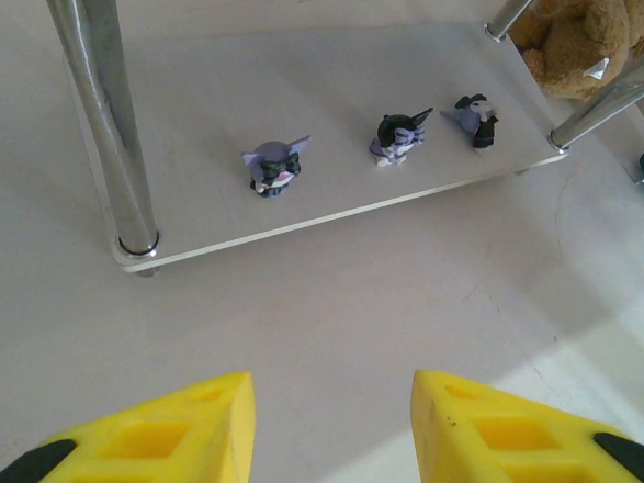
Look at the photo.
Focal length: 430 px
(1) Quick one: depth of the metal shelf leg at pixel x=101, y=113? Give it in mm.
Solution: Approx. 162 millimetres.
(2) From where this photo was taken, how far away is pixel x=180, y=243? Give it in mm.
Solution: Approx. 327 millimetres.
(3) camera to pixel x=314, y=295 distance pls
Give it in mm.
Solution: Approx. 412 millimetres.
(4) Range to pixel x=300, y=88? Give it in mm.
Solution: Approx. 410 millimetres.
